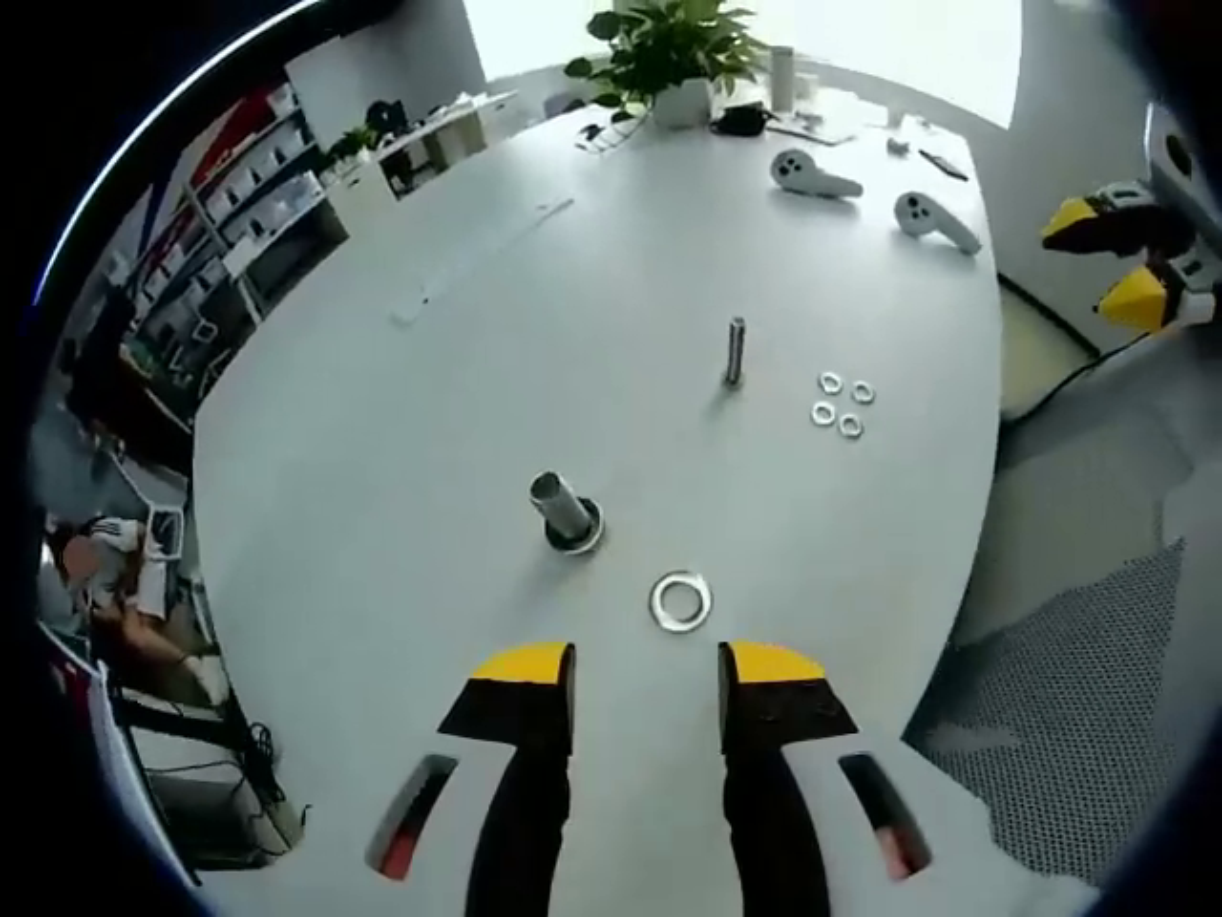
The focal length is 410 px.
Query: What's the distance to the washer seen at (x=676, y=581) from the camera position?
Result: Approximately 218 mm.
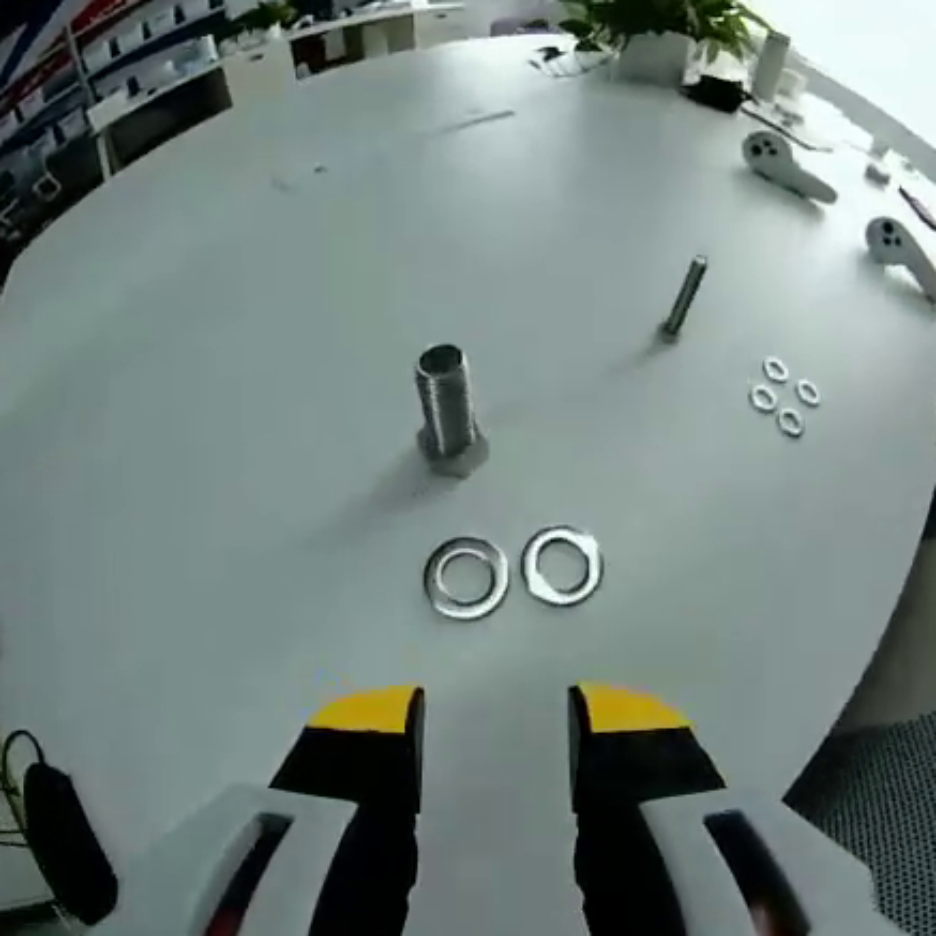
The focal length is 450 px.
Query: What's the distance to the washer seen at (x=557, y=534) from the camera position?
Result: Approximately 192 mm.
